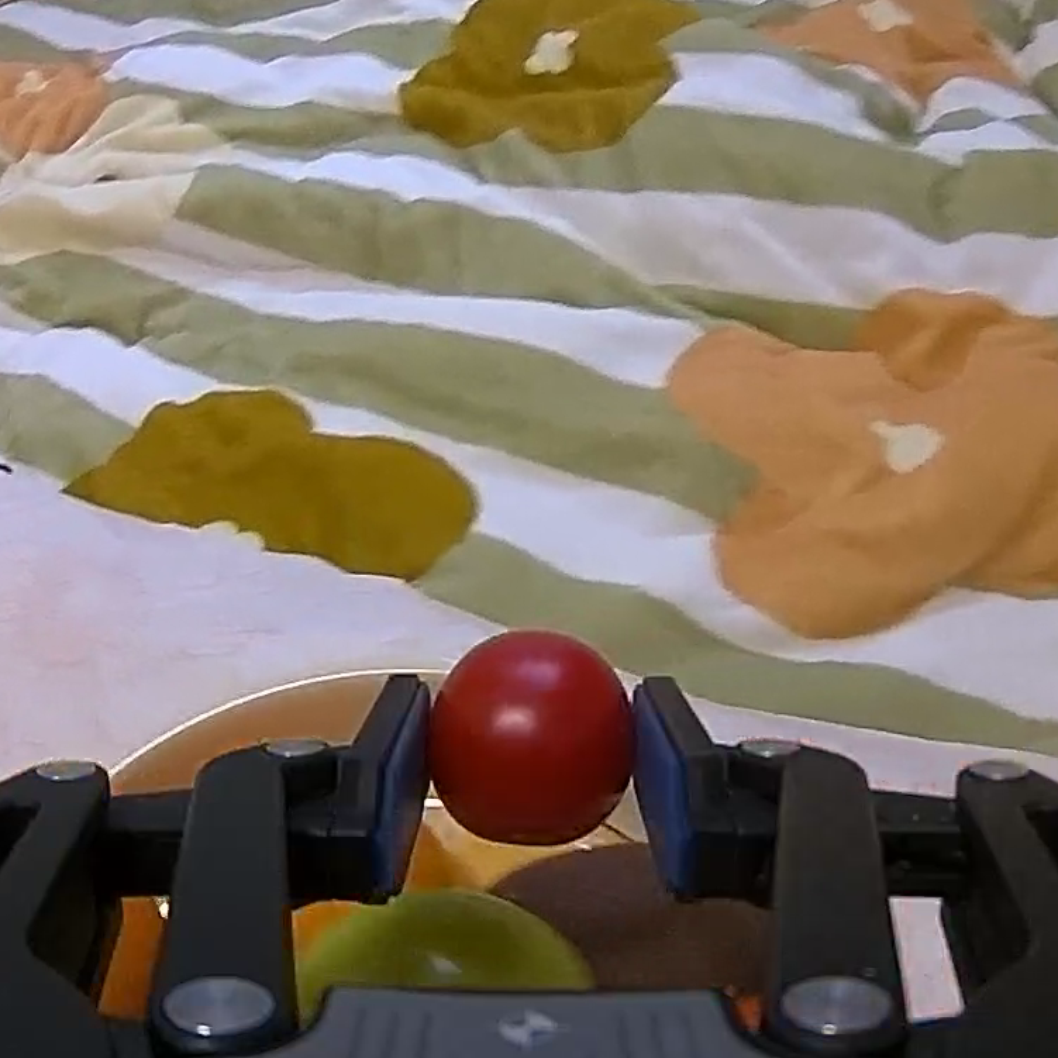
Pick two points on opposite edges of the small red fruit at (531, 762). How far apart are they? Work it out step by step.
Real span: about 2.8 cm
Opposite edges: (531, 631), (531, 844)
Apparent span = 844 - 631 = 213 px
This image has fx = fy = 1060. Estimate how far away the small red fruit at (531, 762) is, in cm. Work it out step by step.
Depth = focal length * real span / apparent span = 1060 * 2.8 / 213 = 13.9 cm
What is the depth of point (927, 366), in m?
0.589
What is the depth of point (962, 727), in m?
0.442
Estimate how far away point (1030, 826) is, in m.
0.080
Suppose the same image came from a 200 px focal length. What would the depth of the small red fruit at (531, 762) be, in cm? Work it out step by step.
Depth = focal length * real span / apparent span = 200 * 2.8 / 213 = 2.6 cm
